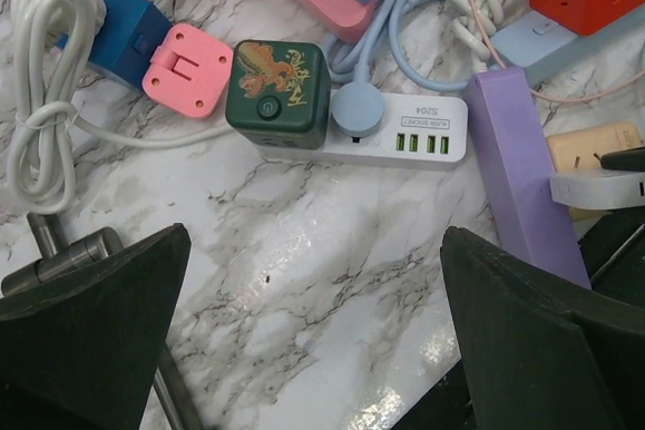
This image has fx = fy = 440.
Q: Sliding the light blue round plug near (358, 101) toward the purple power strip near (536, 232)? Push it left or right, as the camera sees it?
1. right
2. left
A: 1.
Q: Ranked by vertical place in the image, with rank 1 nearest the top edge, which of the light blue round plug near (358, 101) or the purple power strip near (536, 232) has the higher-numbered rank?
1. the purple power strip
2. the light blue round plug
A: 1.
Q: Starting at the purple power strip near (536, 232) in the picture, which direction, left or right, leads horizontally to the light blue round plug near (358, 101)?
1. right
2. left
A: 2.
